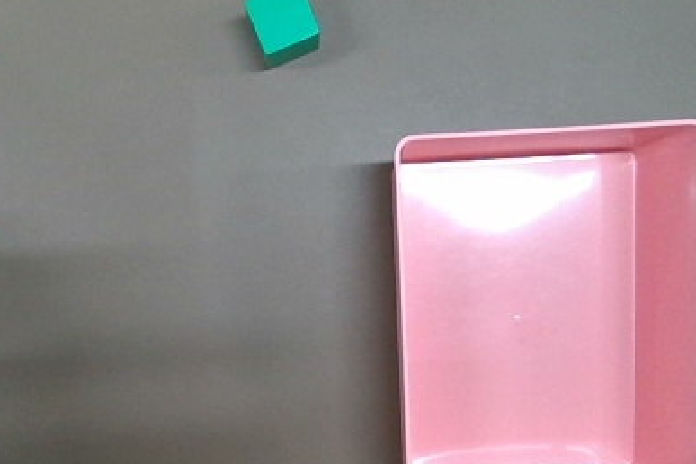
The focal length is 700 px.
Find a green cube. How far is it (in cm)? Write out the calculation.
Position in the image: (279, 11)
Opposite edges: (256, 32), (312, 11)
Size in pixels = √((312 − 256)² + (32 − 11)²) = 60 px
Physical size ≈ 4.9 cm
Distance = focal length × physical size ÷ size in pixels = 700 × 4.9 ÷ 60 = 57.2 cm
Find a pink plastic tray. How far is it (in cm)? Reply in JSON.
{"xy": [551, 245], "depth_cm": 64.0}
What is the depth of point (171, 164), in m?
0.64
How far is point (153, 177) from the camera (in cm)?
63.8
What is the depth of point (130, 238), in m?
0.65
